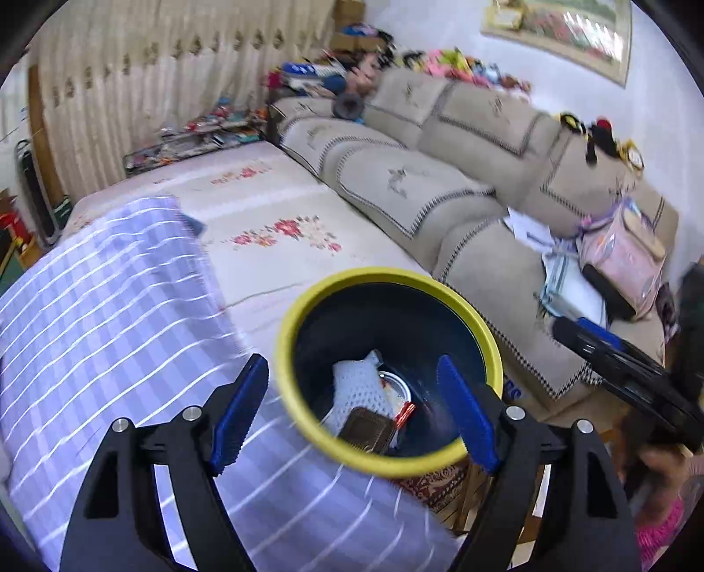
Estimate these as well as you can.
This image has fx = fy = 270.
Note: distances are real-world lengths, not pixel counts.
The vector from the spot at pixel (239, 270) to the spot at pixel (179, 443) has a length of 101.4 cm.
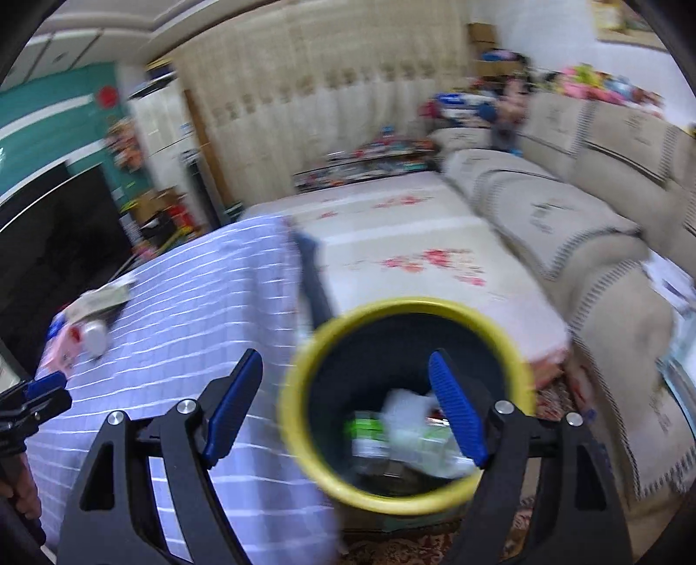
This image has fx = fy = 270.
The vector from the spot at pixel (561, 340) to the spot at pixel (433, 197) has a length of 134.3 cm.
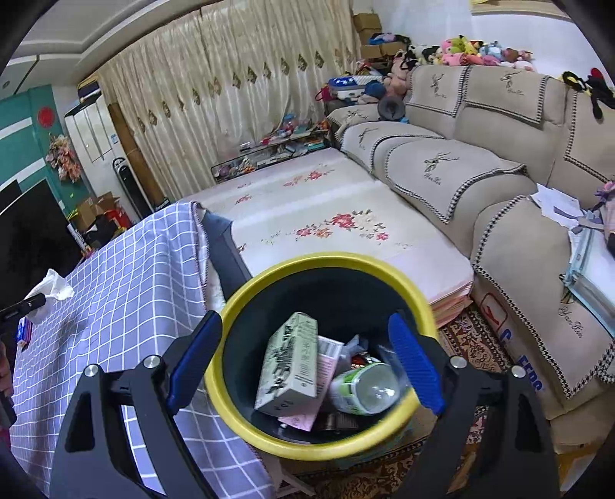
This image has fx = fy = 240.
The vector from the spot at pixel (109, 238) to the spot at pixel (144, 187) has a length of 83.2 cm.
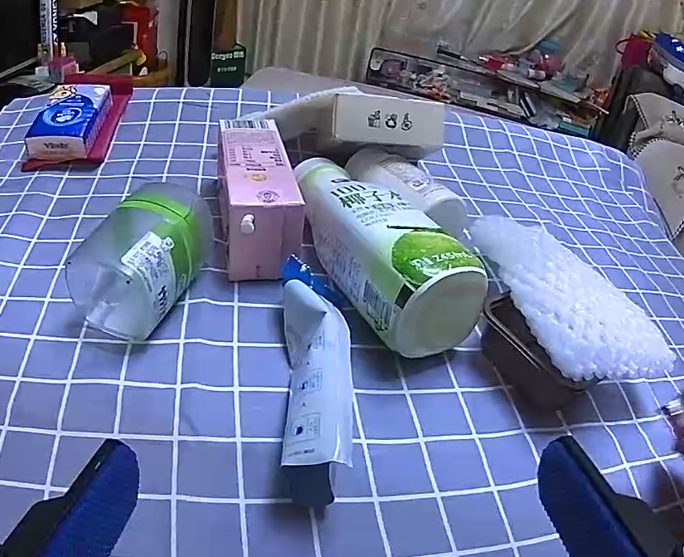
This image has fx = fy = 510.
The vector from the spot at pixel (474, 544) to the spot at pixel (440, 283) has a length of 11.2 cm.
